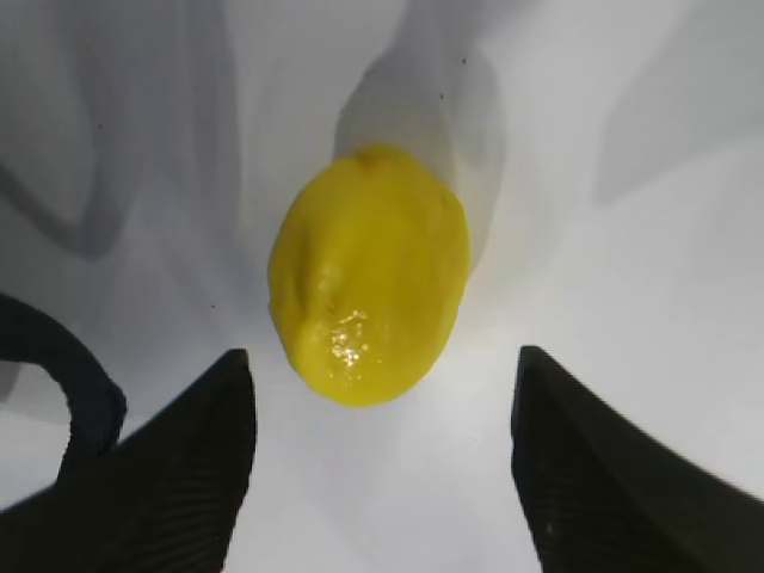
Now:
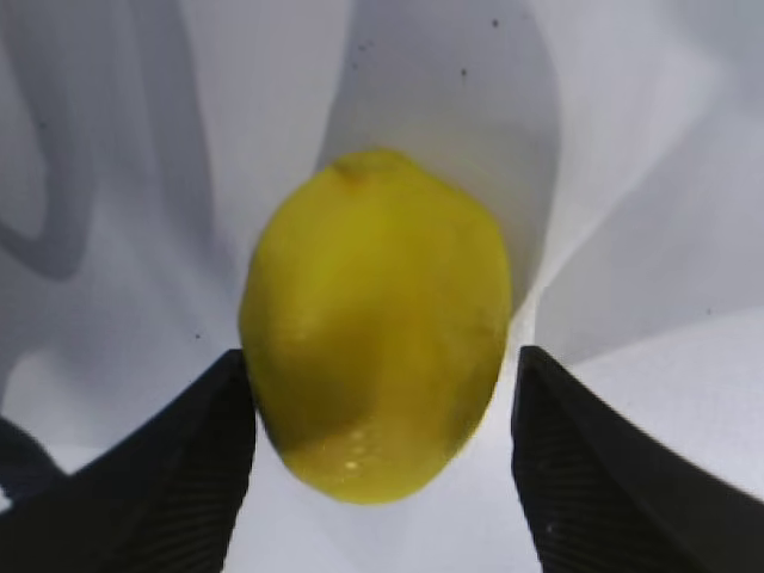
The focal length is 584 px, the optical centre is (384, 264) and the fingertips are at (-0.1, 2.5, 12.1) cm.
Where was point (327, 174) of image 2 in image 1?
[346, 161]
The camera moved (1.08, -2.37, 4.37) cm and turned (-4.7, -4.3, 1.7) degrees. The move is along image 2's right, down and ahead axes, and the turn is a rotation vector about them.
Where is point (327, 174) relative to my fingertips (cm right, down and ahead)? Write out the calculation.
Match in image 1: (346, 161)
Lens distortion: small
Corrected for the turn = (346, 161) rotated by (4.7, 4.3, -1.7) degrees = (386, 112)
Parallax in y = 112 - 174 = -62 px
Pixels from centre = 112 - 264 = -152 px
Depth = (focal length · move down - pixels from centre · move ahead) / parallax = (584 · (-2.37) - (-152) · 4.37) / (-62) = (-1384.08 - (-664.24)) / (-62) = -719.84 / (-62) = 11.6 cm
Right of the camera = (x - centre x) · depth / focal length = (327 - 384) · 11.6 / 584 = -1.1 cm
Down from the camera = (y - centre y) · depth / focal length = (174 - 264) · 11.6 / 584 = -1.8 cm
From the fingertips = (right, down, depth) - fingertips = (-1.1, -1.8, 11.6) - (-0.1, 2.5, 12.1) = (-1.0, -4.3, -0.5) cm
Is that point where the fingertips would close? no
